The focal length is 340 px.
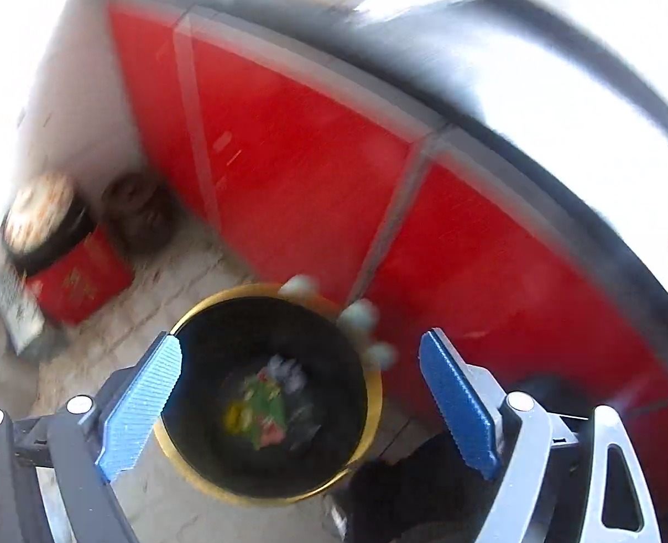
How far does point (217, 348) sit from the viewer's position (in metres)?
0.48

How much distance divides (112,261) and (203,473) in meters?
0.67

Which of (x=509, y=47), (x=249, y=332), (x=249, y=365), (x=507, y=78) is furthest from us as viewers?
(x=249, y=365)

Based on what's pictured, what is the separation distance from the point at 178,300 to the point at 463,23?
0.90 meters

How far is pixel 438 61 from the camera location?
210 millimetres

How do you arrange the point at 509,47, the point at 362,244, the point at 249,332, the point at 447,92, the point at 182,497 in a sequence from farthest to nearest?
the point at 182,497
the point at 249,332
the point at 362,244
the point at 509,47
the point at 447,92

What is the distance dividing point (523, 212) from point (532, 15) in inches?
19.65

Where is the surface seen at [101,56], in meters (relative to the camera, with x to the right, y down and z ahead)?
(-0.553, -0.516, 0.550)

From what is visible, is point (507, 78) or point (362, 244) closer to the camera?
point (507, 78)

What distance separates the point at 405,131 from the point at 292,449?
0.46m

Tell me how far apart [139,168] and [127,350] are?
0.56 meters

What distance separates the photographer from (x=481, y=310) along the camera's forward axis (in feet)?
1.19

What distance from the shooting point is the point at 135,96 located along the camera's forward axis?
2.097 feet

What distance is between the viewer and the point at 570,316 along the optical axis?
0.27 meters

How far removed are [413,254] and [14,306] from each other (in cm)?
97.1

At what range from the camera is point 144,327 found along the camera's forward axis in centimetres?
81.5

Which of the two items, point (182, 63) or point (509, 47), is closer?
point (509, 47)

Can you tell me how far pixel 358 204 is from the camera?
39.5 cm

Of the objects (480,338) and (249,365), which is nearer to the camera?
(480,338)

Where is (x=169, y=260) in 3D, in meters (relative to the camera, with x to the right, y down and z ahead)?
(-0.486, -0.028, 0.922)

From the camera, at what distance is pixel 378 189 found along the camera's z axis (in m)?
0.35

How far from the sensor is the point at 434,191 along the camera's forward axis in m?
0.30

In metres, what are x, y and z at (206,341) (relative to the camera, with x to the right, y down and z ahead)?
(-0.170, 0.097, 0.430)
